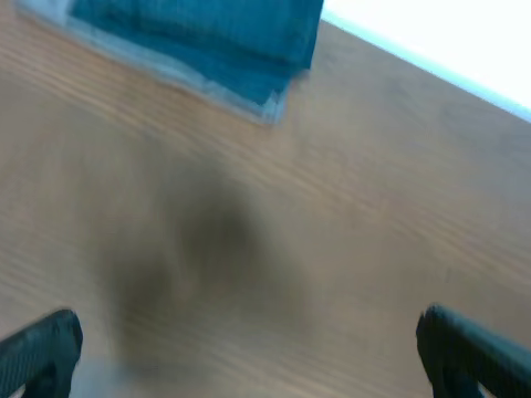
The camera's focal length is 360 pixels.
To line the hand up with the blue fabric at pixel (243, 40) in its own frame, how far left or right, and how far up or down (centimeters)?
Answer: 0.7 centimetres left; 5.6 centimetres up
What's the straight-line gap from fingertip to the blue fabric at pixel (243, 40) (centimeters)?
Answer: About 36.0 centimetres
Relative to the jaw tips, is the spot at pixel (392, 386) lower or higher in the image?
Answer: Lower
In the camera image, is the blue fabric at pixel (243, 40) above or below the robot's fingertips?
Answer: Above
